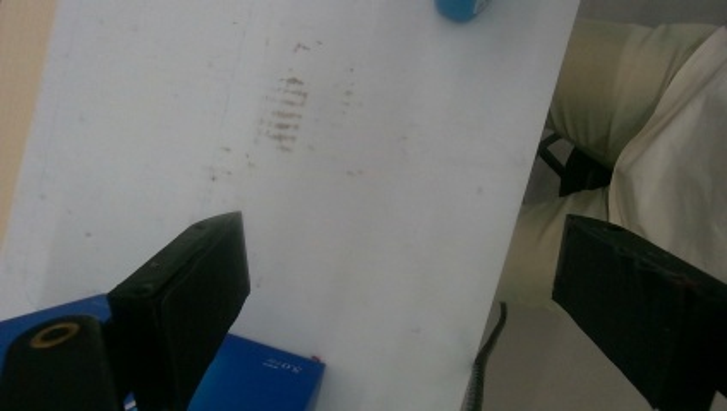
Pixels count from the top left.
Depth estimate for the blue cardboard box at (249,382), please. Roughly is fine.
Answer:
30 cm
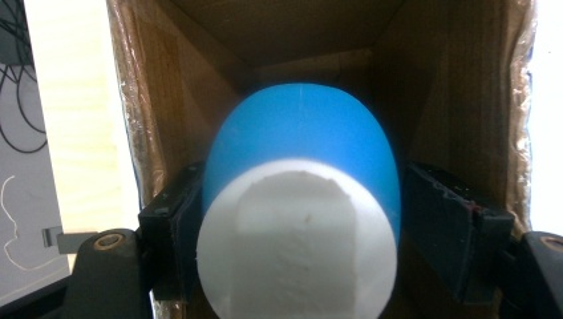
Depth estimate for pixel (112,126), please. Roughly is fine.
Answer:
27 cm
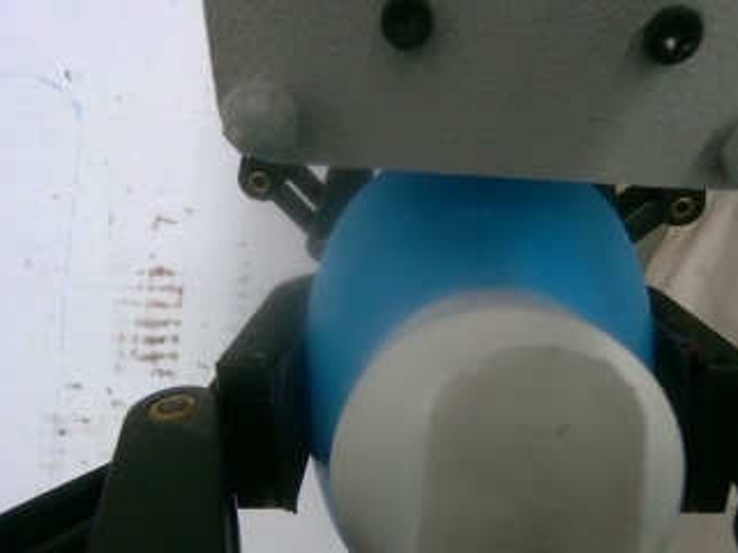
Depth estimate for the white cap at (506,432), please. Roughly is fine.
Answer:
6 cm
